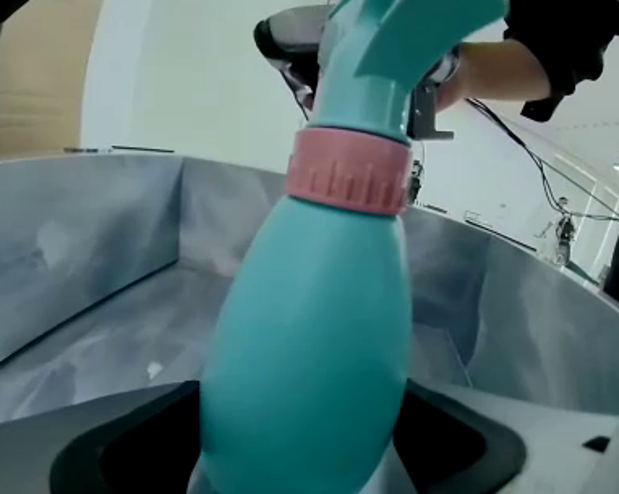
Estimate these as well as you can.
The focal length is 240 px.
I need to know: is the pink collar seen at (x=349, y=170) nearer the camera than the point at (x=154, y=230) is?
yes
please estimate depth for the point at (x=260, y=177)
9.8 inches
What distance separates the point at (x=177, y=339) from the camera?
7.0 inches
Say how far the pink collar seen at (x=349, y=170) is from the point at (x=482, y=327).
9.2 inches
